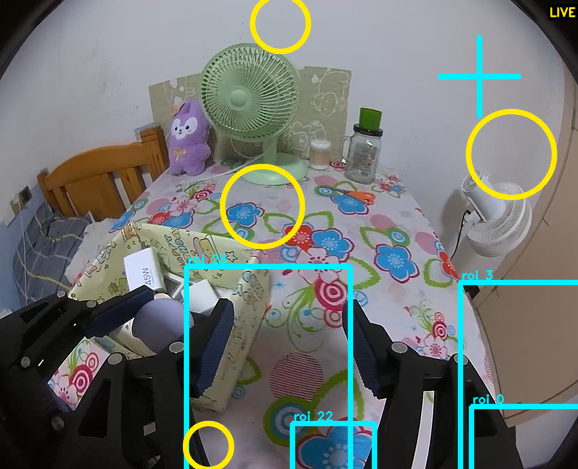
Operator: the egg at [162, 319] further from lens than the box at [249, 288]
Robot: No
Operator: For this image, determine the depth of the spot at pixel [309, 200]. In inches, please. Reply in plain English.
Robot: Seen from the camera, the spot at pixel [309, 200] lies at a depth of 18.0 inches.
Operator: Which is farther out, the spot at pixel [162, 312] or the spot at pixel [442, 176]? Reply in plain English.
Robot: Given the spot at pixel [162, 312] and the spot at pixel [442, 176], the farther one from the lens is the spot at pixel [442, 176].
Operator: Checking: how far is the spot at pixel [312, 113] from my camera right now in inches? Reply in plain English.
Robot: The z-distance from the camera to the spot at pixel [312, 113] is 21.2 inches.
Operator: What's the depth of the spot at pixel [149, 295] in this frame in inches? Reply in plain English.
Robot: Looking through the camera, the spot at pixel [149, 295] is about 5.2 inches away.
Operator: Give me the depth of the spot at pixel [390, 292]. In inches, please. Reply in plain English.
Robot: In this image, the depth of the spot at pixel [390, 292] is roughly 11.4 inches.
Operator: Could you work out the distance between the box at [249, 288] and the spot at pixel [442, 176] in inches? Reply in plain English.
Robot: The vector from the box at [249, 288] to the spot at pixel [442, 176] has a length of 30.3 inches.
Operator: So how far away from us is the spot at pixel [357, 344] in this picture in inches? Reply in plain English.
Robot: The spot at pixel [357, 344] is at a depth of 3.5 inches.
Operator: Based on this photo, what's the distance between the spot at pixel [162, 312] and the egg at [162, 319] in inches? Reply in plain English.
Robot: The estimated distance from the egg at [162, 319] to the spot at pixel [162, 312] is 0.2 inches.
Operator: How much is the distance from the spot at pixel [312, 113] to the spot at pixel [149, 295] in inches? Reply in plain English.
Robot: distance from the spot at pixel [312, 113] to the spot at pixel [149, 295] is roughly 23.6 inches
